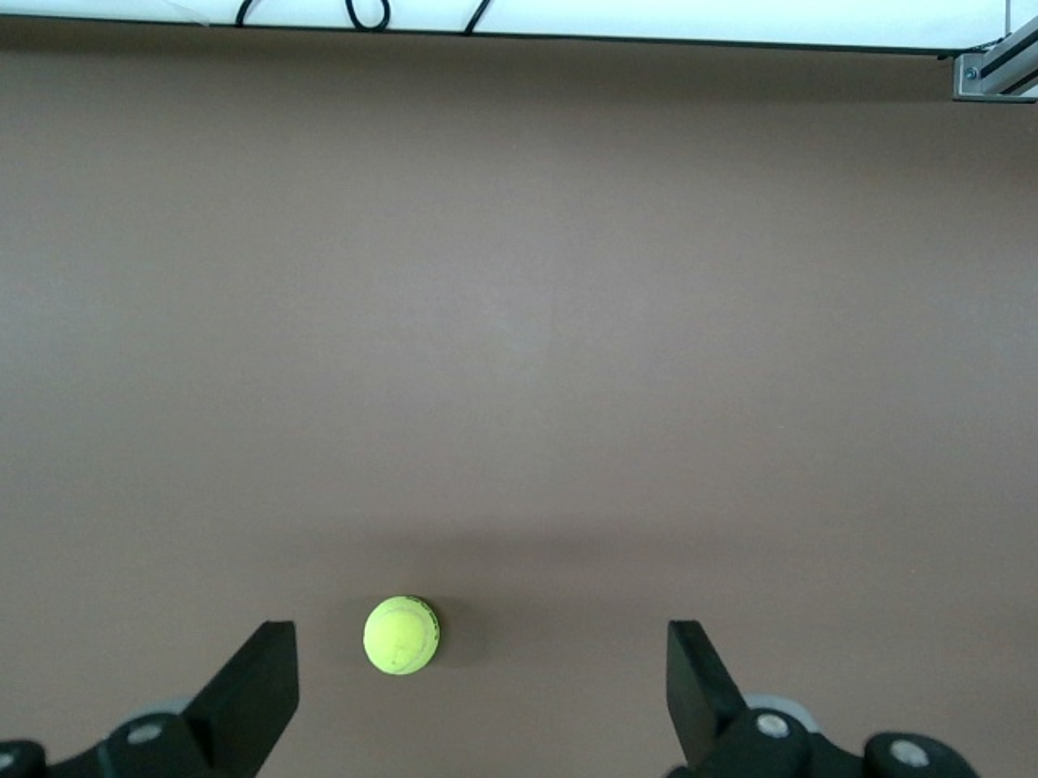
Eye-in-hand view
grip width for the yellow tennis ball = 6.5 cm
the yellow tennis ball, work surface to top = 5.0 cm
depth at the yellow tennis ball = 54.6 cm
